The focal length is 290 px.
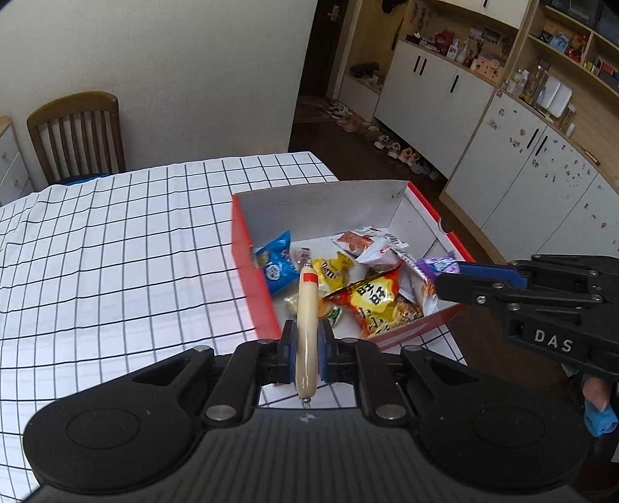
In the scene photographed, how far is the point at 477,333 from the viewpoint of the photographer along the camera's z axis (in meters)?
1.322

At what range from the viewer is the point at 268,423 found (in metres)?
0.056

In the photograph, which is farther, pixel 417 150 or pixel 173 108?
pixel 417 150

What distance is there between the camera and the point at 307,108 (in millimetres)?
2638

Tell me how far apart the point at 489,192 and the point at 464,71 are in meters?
0.874

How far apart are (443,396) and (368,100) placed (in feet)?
9.409

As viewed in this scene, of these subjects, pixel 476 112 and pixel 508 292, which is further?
pixel 476 112

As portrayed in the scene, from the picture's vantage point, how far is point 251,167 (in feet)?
1.852

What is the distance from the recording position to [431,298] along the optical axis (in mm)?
330

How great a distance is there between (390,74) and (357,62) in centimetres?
68.1

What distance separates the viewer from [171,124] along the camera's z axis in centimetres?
104.6

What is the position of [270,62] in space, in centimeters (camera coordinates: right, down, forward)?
(-15.4, -83.1, 101.9)

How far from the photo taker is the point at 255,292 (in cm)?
30.3

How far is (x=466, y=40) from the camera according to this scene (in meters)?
1.561

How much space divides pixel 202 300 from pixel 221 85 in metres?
1.032

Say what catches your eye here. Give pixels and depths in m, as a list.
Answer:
- sausage (306, 329): 0.148 m
- red box (252, 271): 0.301 m

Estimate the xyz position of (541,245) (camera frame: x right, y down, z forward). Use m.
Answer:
(1.433, -0.080, 1.340)

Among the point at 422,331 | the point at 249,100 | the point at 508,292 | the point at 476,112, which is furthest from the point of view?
the point at 476,112
